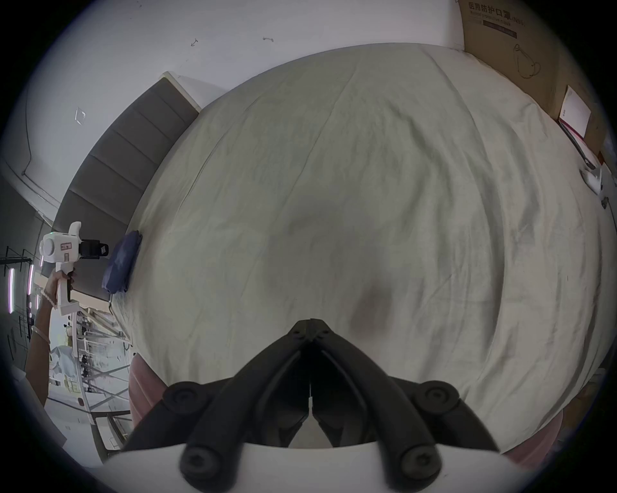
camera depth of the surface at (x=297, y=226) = 7.1 in.
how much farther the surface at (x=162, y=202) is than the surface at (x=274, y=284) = 7.8 in.
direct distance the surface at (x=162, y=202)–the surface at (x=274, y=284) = 16.7 in.
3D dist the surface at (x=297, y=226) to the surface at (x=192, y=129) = 31.9 in.
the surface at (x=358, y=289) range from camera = 5.4 in.
